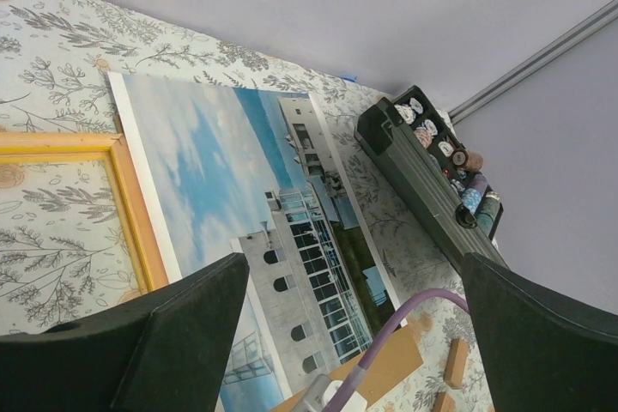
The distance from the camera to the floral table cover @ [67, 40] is 39 centimeters.
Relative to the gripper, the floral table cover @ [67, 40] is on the left.
